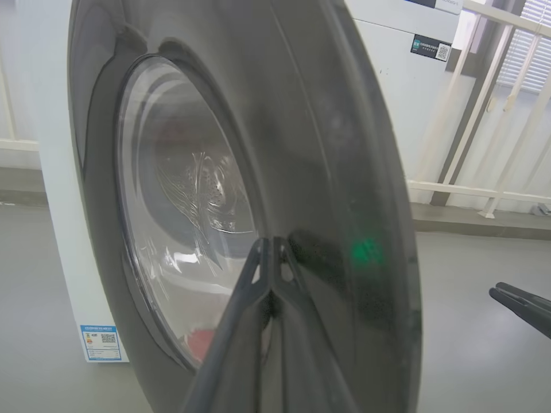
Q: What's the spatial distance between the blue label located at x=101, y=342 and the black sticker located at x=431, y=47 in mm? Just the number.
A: 839
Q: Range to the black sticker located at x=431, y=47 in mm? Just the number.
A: 460
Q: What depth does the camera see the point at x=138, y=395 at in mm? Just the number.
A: 525
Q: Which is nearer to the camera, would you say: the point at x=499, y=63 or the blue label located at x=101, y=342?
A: blue label located at x=101, y=342
